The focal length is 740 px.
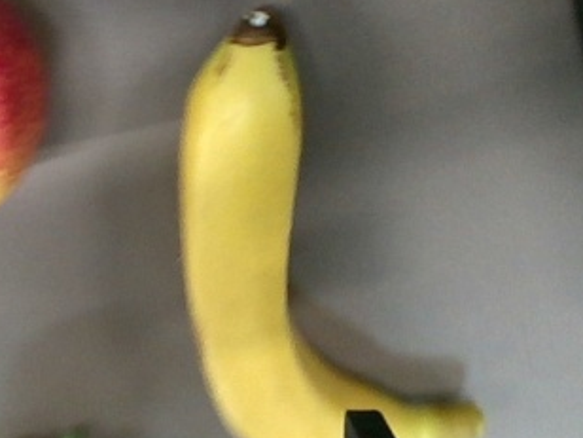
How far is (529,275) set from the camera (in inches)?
11.33

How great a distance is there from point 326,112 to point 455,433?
138 millimetres

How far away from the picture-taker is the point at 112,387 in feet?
0.95

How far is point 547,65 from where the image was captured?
0.25m

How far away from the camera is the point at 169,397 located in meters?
0.30

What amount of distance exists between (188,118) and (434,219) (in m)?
0.10

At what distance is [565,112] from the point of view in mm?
255

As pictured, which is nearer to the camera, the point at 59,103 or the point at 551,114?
the point at 59,103

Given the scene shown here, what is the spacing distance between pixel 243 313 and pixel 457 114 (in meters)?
0.10

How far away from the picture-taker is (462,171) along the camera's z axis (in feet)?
0.86

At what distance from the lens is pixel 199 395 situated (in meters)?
0.30

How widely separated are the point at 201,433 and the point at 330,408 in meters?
0.07

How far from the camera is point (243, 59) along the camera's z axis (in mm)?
202

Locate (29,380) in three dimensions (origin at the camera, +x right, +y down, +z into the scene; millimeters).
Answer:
(-103, 64, 283)

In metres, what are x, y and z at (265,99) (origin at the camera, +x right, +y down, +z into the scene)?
(-0.007, -0.034, 0.205)

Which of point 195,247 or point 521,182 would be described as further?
point 521,182

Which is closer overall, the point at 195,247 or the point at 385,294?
the point at 195,247

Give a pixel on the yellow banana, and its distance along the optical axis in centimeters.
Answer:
(243, 258), 22.7 centimeters
